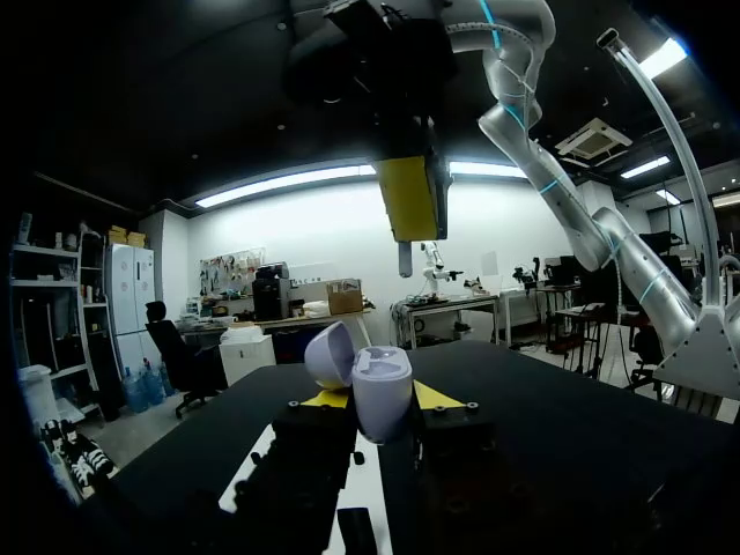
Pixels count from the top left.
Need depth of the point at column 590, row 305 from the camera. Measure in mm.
825 mm
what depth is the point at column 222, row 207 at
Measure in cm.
300.2 cm
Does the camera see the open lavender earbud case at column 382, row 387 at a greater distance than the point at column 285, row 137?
No
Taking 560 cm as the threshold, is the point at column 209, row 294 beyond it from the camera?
No
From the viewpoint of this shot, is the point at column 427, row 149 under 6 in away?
Yes
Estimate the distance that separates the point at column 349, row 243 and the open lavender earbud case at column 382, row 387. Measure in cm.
307.3 cm
